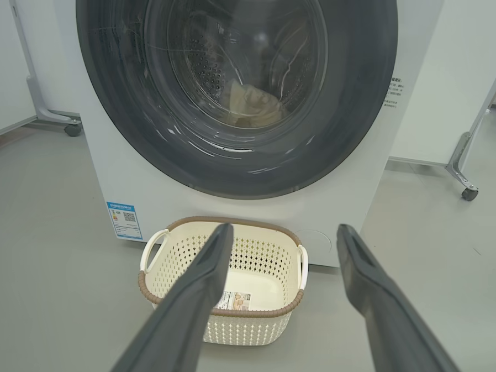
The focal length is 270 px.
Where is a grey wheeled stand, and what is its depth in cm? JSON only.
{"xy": [469, 194], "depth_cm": 109.6}
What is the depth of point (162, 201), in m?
0.581
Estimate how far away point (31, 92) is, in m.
1.117
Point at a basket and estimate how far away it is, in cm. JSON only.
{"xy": [268, 267], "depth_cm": 62.5}
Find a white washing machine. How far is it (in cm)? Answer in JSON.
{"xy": [263, 119], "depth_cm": 50.6}
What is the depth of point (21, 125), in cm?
110.2
